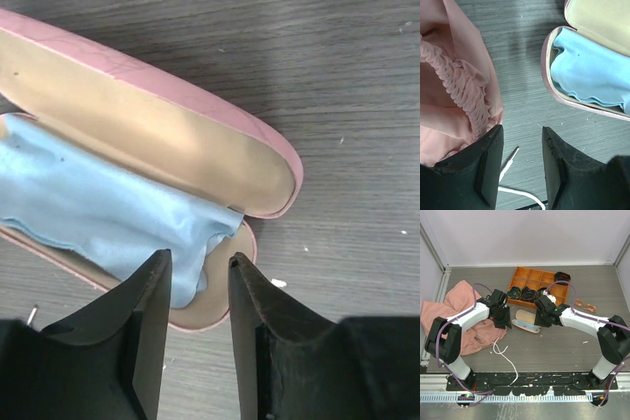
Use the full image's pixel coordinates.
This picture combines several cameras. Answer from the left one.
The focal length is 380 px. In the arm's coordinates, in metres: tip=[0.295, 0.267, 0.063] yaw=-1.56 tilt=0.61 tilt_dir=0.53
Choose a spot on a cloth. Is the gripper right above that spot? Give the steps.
Cloth: at (82, 210)
Where the gripper would land: (220, 230)
Offset right in the picture ≈ -0.068 m
Offset up in the picture ≈ 0.005 m
Picture right, in the arm's axes = (cos(yaw), sin(yaw)) = (cos(-1.56), sin(-1.56)) = (0.011, -1.000)
Picture up, in the arm's axes = (-sin(yaw), cos(yaw)) = (1.000, 0.011)
Move = offset right × picture right + offset up × picture up = -0.068 × (0.011, -1.000) + 0.005 × (1.000, 0.011) = (0.004, 0.068) m
Goal = tip + move = (0.295, 0.267) + (0.004, 0.068) = (0.299, 0.335) m
Length of the move = √(0.004² + 0.068²) = 0.068 m
Lined up (within 0.02 m)? 0.068 ≥ 0.02, so no
